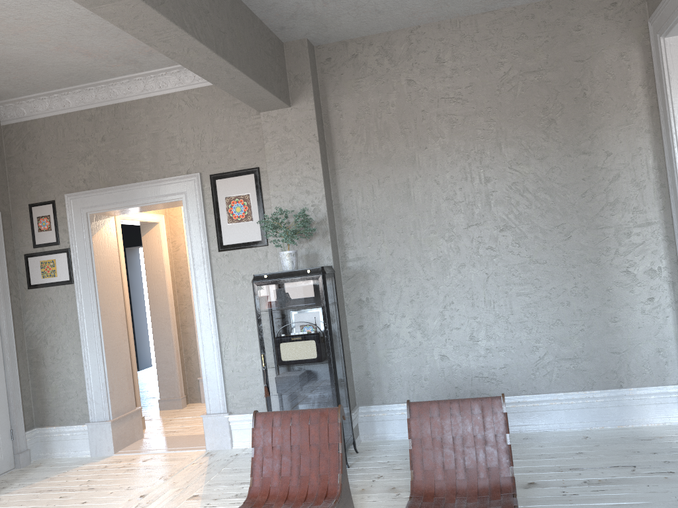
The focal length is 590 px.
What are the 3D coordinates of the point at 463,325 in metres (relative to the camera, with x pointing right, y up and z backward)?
(0.79, -0.57, -4.67)

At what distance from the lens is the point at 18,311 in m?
5.45

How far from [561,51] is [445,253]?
1.78 m

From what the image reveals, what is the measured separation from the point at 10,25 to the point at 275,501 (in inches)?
137

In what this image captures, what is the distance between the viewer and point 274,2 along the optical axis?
4.02 m

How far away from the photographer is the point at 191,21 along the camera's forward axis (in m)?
3.16

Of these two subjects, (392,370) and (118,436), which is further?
(118,436)

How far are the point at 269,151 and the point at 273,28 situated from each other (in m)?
0.94

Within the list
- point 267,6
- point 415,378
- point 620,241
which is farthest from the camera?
point 415,378

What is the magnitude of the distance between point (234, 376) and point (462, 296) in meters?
2.08

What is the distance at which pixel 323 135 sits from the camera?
4.84 metres

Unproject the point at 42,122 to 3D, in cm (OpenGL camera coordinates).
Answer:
(-299, 122, -543)

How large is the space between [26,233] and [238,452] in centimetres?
286

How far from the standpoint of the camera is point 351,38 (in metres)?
4.82

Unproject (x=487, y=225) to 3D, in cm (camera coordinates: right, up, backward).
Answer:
(97, 23, -462)

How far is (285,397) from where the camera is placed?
4.32m

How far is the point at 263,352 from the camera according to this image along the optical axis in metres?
4.35

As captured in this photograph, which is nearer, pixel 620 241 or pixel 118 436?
pixel 620 241

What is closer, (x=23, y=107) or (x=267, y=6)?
(x=267, y=6)

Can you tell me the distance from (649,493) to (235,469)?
9.38ft

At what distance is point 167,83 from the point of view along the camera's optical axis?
515cm

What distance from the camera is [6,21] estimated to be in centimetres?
384

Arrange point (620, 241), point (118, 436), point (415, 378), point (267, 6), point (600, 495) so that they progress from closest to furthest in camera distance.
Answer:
point (600, 495) → point (267, 6) → point (620, 241) → point (415, 378) → point (118, 436)
